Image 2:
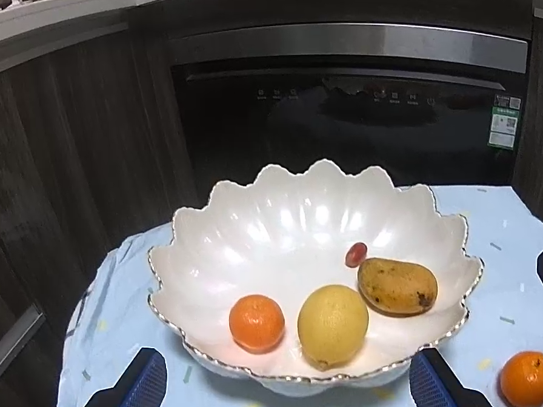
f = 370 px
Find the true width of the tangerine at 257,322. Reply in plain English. In reality, the tangerine at 257,322 is 44 mm wide.
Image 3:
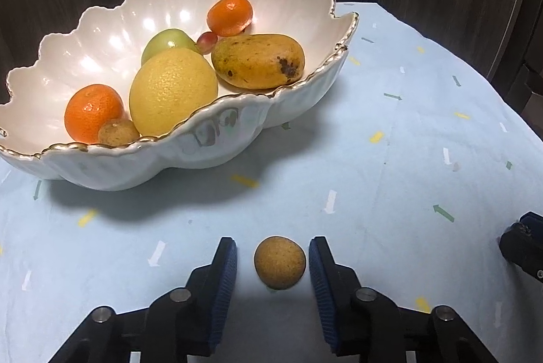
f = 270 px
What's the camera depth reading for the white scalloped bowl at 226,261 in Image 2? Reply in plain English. Seen from the camera, the white scalloped bowl at 226,261 in Image 2 lies at a depth of 375 mm.
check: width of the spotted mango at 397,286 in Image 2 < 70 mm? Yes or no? Yes.
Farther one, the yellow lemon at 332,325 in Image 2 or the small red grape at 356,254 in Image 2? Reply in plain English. Between the yellow lemon at 332,325 in Image 2 and the small red grape at 356,254 in Image 2, the more distant from the lens is the small red grape.
